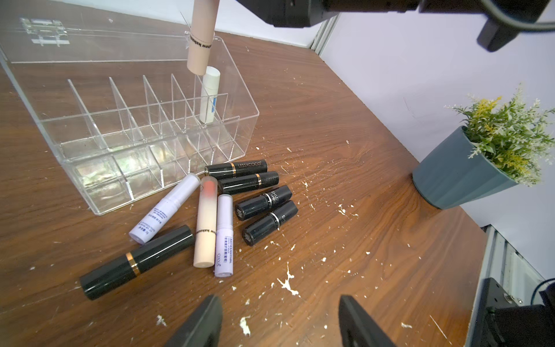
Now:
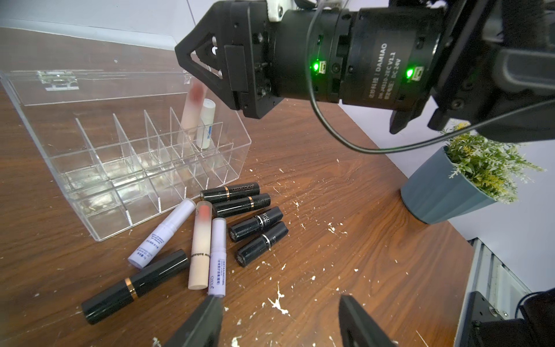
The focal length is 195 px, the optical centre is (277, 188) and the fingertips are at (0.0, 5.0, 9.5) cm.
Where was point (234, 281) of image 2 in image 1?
[242, 260]
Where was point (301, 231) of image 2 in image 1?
[311, 211]
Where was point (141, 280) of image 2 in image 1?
[143, 255]
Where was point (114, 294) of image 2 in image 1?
[114, 269]
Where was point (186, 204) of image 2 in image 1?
[190, 180]
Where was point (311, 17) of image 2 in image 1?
out of view
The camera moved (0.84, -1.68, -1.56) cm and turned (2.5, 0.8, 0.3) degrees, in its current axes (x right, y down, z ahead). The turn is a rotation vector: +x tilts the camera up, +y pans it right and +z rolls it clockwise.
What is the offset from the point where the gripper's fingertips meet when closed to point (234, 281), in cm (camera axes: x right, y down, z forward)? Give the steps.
Same point in image 1: (242, 260)
Lens distortion: small, but non-square pixels can throw off triangulation
Depth ≈ 22.0 cm
Right of the camera ≈ -4.8 cm
Down from the camera ≈ 9.8 cm
Offset = (right, down, depth) - fingertips = (-4.8, 9.8, 22.0) - (0.0, 5.0, 9.5) = (-4.8, 4.8, 12.5) cm
If I closed now, would that point be between the fingertips? no
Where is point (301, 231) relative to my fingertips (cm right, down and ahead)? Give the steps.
Same point in image 1: (311, 211)
Lens distortion: small, but non-square pixels can throw off triangulation
Depth ≈ 29.6 cm
Right of the camera ≈ 3.6 cm
Down from the camera ≈ 6.1 cm
Offset = (right, down, depth) - fingertips = (3.6, 6.1, 29.6) - (0.0, 5.0, 9.5) = (3.6, 1.1, 20.1) cm
If I closed now, would that point be between the fingertips? no
